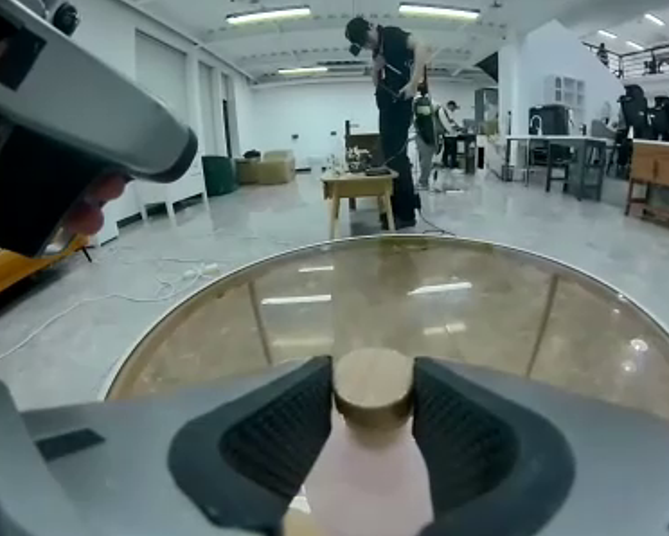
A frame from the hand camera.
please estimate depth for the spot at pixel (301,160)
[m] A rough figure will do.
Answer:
4.9
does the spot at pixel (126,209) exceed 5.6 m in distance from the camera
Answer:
no
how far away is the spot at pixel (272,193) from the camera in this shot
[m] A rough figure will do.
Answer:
4.0
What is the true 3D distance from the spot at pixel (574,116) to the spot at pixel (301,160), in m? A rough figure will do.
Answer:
5.2
